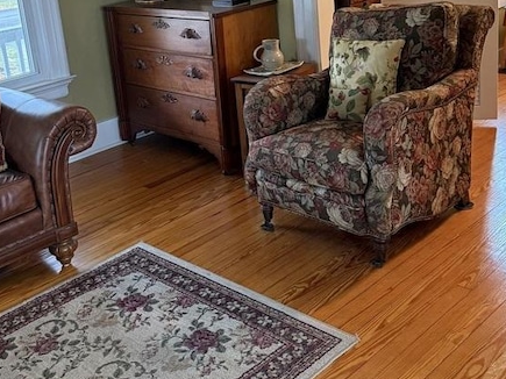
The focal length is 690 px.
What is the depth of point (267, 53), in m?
3.66
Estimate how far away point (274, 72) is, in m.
3.67
